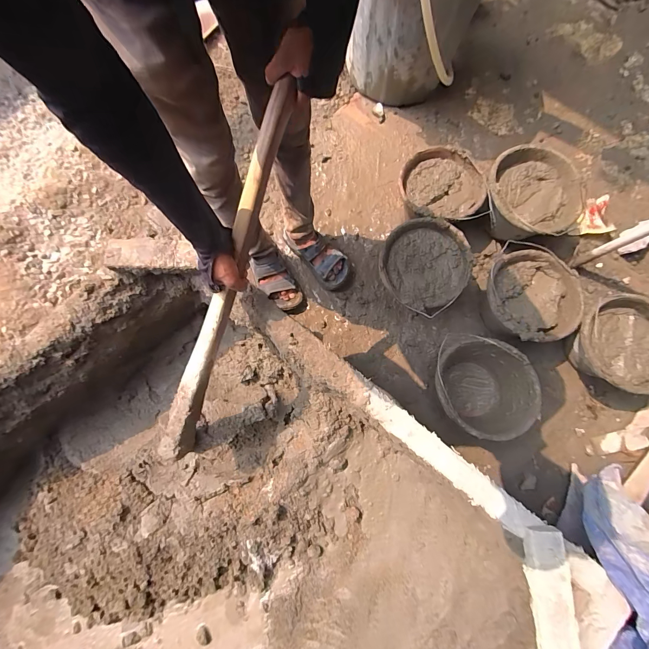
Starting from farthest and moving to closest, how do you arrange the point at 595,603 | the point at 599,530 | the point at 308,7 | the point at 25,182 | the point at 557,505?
the point at 25,182 → the point at 557,505 → the point at 599,530 → the point at 595,603 → the point at 308,7

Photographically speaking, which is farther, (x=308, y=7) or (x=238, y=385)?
(x=238, y=385)

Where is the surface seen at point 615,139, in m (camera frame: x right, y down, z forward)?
(1.031, -0.655, 1.152)

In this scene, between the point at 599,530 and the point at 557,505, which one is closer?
the point at 599,530

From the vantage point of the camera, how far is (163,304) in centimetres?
78.0

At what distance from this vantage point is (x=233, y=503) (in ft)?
2.683

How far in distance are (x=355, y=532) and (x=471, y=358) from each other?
57.5 centimetres

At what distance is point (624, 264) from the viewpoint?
3.447 ft

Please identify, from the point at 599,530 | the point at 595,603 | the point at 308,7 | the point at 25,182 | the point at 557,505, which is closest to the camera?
the point at 308,7

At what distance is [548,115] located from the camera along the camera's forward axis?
1181mm

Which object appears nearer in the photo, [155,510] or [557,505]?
[155,510]

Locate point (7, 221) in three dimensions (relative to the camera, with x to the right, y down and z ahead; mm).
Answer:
(-989, -321, 1016)

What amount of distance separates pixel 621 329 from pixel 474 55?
1.162 metres

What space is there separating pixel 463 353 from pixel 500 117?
920 mm

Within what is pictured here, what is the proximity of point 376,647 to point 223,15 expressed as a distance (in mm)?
1317

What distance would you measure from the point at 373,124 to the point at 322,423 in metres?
1.065

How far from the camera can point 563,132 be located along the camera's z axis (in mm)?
1187

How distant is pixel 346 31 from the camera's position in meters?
0.442

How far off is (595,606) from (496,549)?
0.184m

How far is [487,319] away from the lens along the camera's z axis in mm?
1013

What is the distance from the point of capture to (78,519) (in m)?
0.764

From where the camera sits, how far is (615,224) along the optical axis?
3.505 ft

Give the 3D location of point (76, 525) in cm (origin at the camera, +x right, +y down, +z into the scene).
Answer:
(-57.9, 46.9, 75.8)
